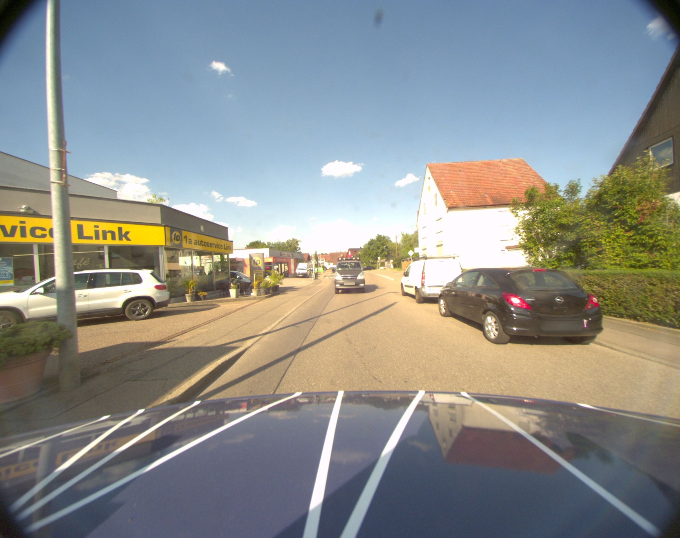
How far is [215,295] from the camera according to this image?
13.7 metres

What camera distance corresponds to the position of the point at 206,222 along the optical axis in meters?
13.2

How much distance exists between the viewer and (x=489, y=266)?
881 inches

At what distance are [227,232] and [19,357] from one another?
46.6 feet

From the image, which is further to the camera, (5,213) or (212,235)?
(212,235)

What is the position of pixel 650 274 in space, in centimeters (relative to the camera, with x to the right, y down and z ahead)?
(698, 7, 540)

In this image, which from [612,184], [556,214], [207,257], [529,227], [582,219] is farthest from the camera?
[207,257]

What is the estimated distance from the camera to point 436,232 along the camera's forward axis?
26034 millimetres

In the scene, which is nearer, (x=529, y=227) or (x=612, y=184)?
(x=612, y=184)

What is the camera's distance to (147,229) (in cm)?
933

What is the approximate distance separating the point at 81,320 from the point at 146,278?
6.02ft

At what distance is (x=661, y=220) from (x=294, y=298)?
12.7 m

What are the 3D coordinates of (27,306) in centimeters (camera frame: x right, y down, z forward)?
(-798, 87, 607)

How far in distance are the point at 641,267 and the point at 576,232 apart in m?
1.79

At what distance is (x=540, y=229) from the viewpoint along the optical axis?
8.11m

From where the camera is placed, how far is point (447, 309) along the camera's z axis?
259 inches

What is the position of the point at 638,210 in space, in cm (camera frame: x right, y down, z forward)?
(703, -145, 565)

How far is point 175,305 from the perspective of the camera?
10.5 m

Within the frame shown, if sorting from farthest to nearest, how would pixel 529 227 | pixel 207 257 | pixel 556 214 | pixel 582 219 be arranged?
1. pixel 207 257
2. pixel 529 227
3. pixel 556 214
4. pixel 582 219

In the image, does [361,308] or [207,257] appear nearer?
[361,308]

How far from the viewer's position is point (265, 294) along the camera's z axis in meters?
13.5

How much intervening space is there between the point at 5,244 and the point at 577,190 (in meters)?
17.9

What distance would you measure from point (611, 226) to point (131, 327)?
45.4 ft
